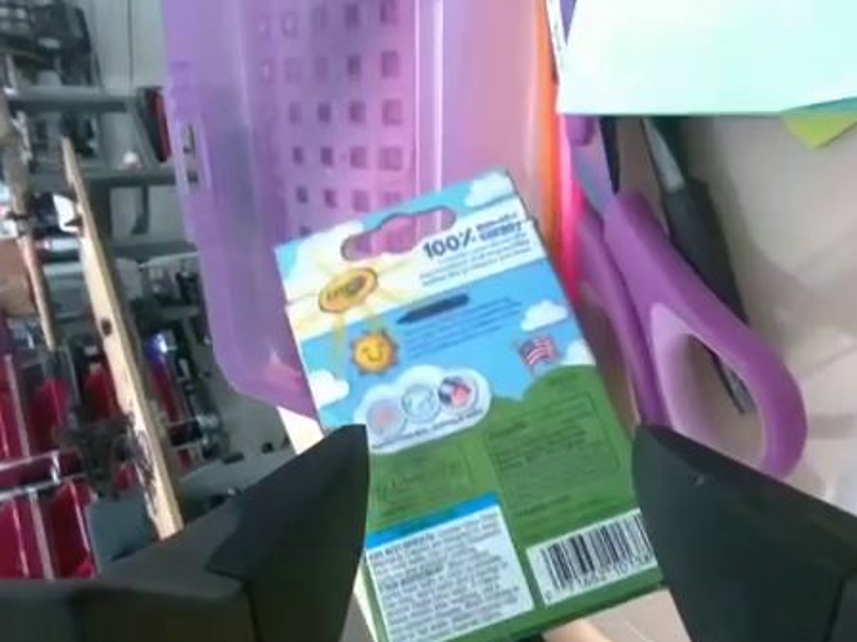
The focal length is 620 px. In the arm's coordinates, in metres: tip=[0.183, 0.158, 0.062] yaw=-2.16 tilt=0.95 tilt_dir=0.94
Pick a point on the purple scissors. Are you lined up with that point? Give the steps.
Purple scissors: pixel (685, 336)
Going straight down, the gripper lands at: (738, 369)
Error right in the picture ≈ -0.006 m
Error up in the picture ≈ 0.009 m
Picture right, in the arm's axes = (cos(yaw), sin(yaw)) = (cos(-2.16), sin(-2.16)) = (-0.556, -0.831)
Picture up, in the arm's axes = (-sin(yaw), cos(yaw)) = (0.831, -0.556)
Move = error right * picture right + error up * picture up = -0.006 * (-0.556, -0.831) + 0.009 * (0.831, -0.556) = (0.011, 0.000) m
Target = tip + move = (0.183, 0.158) + (0.011, 0.000) = (0.194, 0.158) m
Distance to move = sqrt(0.011^2 + 0.000^2) = 0.011 m
Lined up (within 0.02 m)? 0.011 < 0.02, so yes
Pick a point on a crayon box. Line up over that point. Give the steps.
Crayon box: pixel (463, 411)
Going straight down, the gripper lands at: (738, 369)
Error right in the picture ≈ -0.035 m
Error up in the picture ≈ -0.008 m
Picture right, in the arm's axes = (cos(yaw), sin(yaw)) = (cos(-2.16), sin(-2.16)) = (-0.556, -0.831)
Picture up, in the arm's axes = (-sin(yaw), cos(yaw)) = (0.831, -0.556)
Move = error right * picture right + error up * picture up = -0.035 * (-0.556, -0.831) + (-0.008) * (0.831, -0.556) = (0.013, 0.034) m
Target = tip + move = (0.183, 0.158) + (0.013, 0.034) = (0.196, 0.192) m
Distance to move = sqrt(0.013^2 + 0.034^2) = 0.036 m
Lined up before moving (within 0.02 m)? 0.036 >= 0.02, so no
